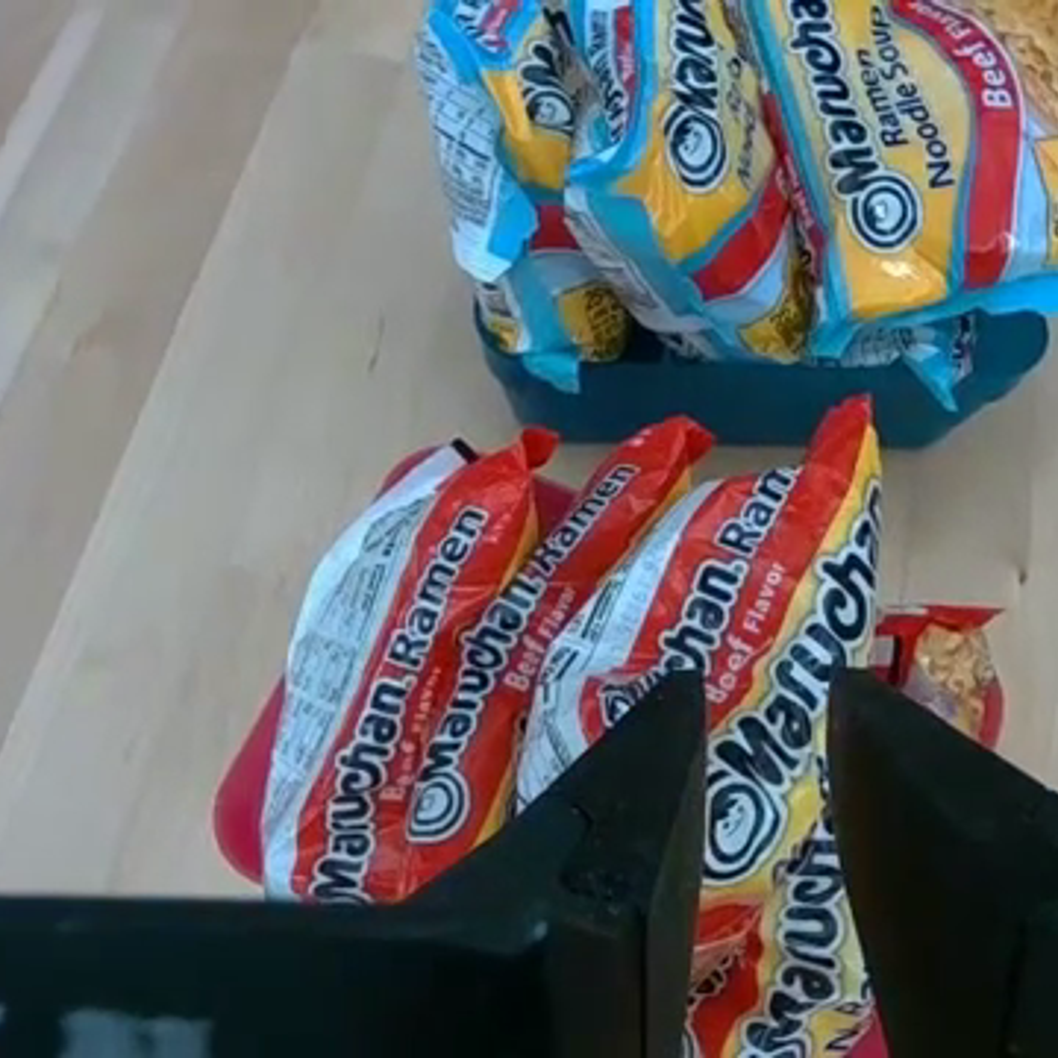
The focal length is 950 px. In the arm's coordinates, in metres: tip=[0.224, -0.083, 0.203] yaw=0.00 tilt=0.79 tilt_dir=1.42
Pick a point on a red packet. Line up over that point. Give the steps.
Red packet: pixel (750, 677)
Where the gripper would land: (607, 873)
Gap right in the picture ≈ 0.015 m
Gap up in the picture ≈ 0.025 m
Picture right, in the arm's axes = (cos(yaw), sin(yaw)) = (cos(0.00), sin(0.00)) = (1.000, 0.000)
Picture up, in the arm's axes = (-sin(yaw), cos(yaw)) = (0.000, 1.000)
Move = gap right × picture right + gap up × picture up = 0.015 × (1.000, 0.000) + 0.025 × (0.000, 1.000) = (0.015, 0.025) m
New position = tip + move = (0.224, -0.083) + (0.015, 0.025) = (0.239, -0.058) m
Length of the move = √(0.015² + 0.025²) = 0.029 m
Lined up before the move (within 0.02 m)? 0.029 ≥ 0.02, so no
